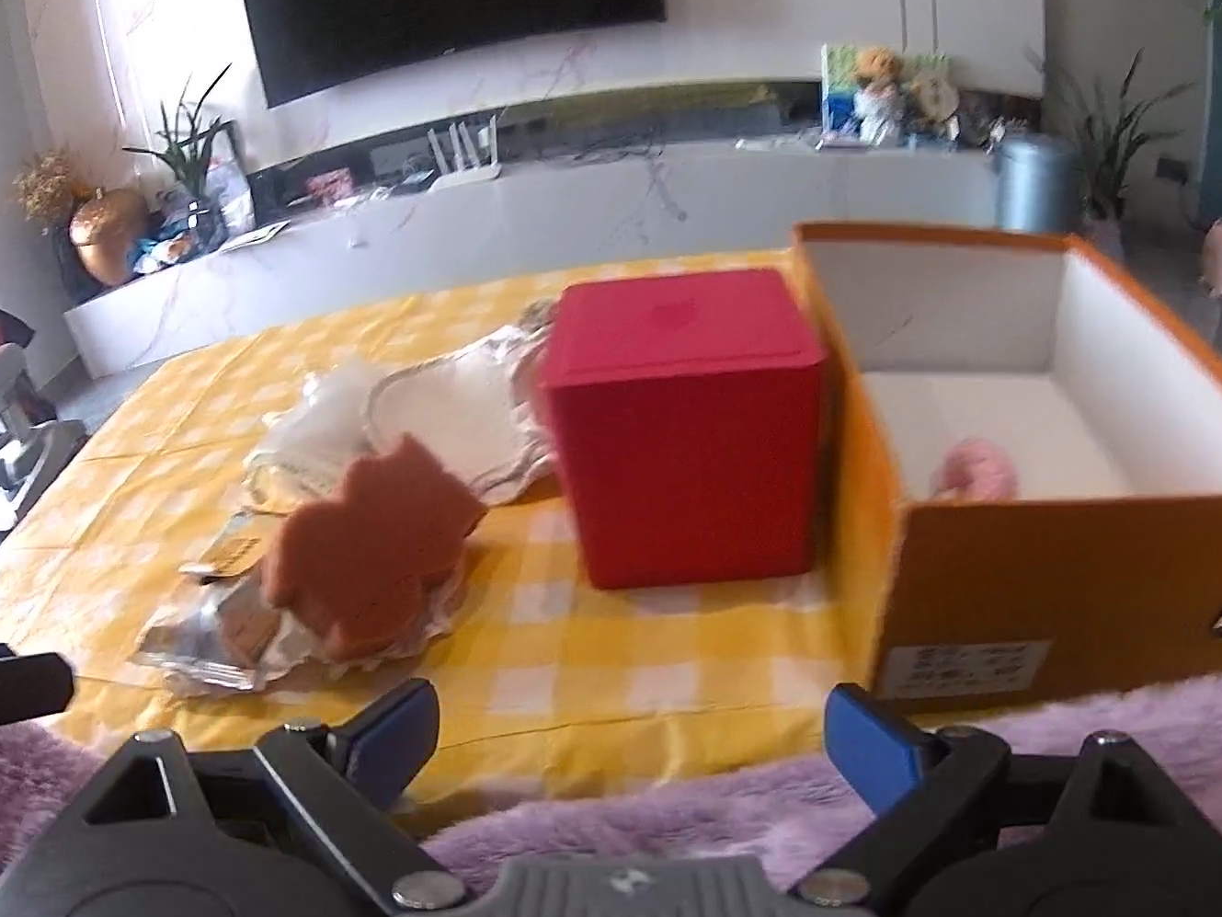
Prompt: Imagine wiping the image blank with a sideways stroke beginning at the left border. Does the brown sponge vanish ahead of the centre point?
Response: yes

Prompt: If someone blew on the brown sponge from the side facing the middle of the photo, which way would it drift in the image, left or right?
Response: left

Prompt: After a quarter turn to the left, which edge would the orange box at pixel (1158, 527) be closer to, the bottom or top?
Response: top

